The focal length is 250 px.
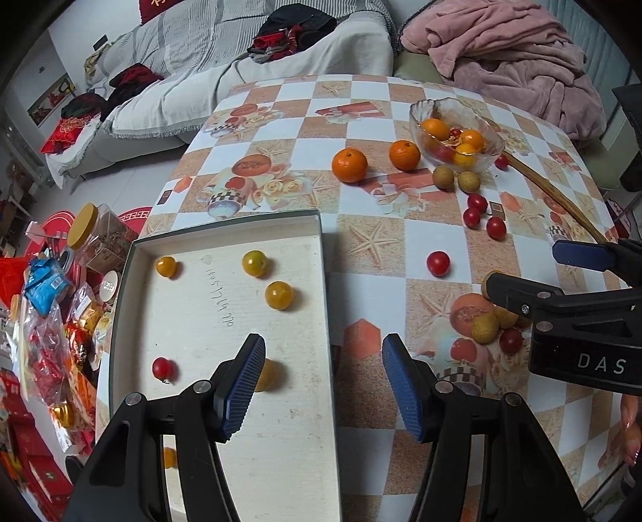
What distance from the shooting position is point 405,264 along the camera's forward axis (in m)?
0.21

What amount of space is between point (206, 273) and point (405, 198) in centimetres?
21.5

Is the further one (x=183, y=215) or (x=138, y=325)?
(x=183, y=215)

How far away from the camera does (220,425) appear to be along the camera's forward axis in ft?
0.20

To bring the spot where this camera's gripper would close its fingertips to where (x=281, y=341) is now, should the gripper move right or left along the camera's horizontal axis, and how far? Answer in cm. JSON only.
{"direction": "left", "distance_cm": 3.4}

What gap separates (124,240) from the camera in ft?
1.40

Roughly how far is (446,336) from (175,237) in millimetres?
268

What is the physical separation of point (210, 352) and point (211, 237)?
0.354ft

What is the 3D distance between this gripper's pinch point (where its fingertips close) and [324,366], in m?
0.06

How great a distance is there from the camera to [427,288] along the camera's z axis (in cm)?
20.2

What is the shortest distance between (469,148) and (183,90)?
111.3 centimetres

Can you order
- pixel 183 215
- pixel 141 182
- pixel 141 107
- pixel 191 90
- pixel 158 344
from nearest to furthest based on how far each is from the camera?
pixel 158 344, pixel 183 215, pixel 191 90, pixel 141 107, pixel 141 182

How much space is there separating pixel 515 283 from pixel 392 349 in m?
0.07

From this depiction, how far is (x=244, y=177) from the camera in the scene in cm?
27.6

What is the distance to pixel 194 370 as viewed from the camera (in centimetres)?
18.3

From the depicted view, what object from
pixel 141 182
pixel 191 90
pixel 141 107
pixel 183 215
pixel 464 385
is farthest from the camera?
pixel 141 182

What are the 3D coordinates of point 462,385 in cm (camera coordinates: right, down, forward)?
(11.3, 9.1, 16.5)

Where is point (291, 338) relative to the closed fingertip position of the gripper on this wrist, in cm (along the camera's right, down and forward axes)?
(-2.6, 1.6, 6.1)

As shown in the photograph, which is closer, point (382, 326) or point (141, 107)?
point (382, 326)

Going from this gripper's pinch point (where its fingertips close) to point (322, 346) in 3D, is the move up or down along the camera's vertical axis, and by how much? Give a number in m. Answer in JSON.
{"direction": "down", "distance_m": 0.022}

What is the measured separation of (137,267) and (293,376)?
204 millimetres

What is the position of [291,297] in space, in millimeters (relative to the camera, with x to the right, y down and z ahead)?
(-25, 18, 192)

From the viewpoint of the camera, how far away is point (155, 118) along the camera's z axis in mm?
778

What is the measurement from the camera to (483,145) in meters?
0.24

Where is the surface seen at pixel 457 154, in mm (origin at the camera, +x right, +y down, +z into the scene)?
(142, -127, 213)

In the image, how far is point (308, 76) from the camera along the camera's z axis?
0.37 m

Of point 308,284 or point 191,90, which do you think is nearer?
point 308,284
